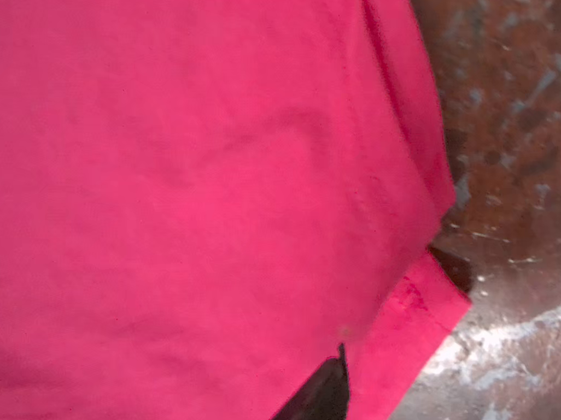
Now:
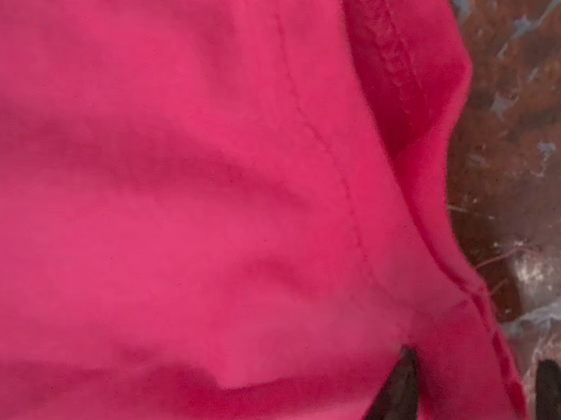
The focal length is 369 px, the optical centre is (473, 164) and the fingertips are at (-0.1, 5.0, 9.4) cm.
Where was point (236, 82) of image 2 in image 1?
[335, 159]
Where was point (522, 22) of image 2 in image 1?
[517, 103]
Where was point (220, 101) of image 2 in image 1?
[326, 172]
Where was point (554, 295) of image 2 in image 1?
[559, 300]
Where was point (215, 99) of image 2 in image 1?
[318, 173]
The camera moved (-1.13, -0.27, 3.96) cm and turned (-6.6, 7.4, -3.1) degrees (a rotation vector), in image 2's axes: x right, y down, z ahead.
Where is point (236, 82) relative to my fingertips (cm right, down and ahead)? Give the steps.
Same point in image 1: (335, 159)
Lens distortion: small
Corrected for the turn = (335, 159) rotated by (6.6, -7.4, 3.1) degrees = (278, 105)
Disparity in x = 278 − 236 = 42 px
Pixels from centre = 278 − 473 = -195 px
Depth = (focal length × move right − pixels from centre × move ahead) / disparity = (369 × (-1.13) − (-195) × 3.96) / 42 = (-416.97 − (-772.2)) / 42 = 355.23 / 42 = 8.5 cm
Right of the camera = (x − centre x) × depth / focal length = (236 − 473) × 8.5 / 369 = -5.5 cm
Down from the camera = (y − centre y) × depth / focal length = (82 − 164) × 8.5 / 369 = -1.9 cm
From the fingertips = (right, down, depth) − fingertips = (-5.5, -1.9, 8.5) − (-0.1, 5.0, 9.4) = (-5.4, -6.9, -0.9) cm
Between the fingers? no
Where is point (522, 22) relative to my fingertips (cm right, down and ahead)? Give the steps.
Same point in image 1: (517, 103)
Lens distortion: small
Corrected for the turn = (517, 103) rotated by (6.6, -7.4, 3.1) degrees = (474, 60)
Disparity in x = 474 − 522 = -48 px
Pixels from centre = 474 − 473 = 1 px
Depth = (focal length × move right − pixels from centre × move ahead) / disparity = (369 × (-1.13) − 1 × 3.96) / (-48) = (-416.97 − 3.96) / (-48) = -420.93 / (-48) = 8.8 cm
Right of the camera ≈ 1.2 cm
Down from the camera ≈ -3.2 cm
From the fingertips = (right, down, depth) − fingertips = (1.2, -3.2, 8.8) − (-0.1, 5.0, 9.4) = (1.3, -8.2, -0.6) cm
Between the fingers? no
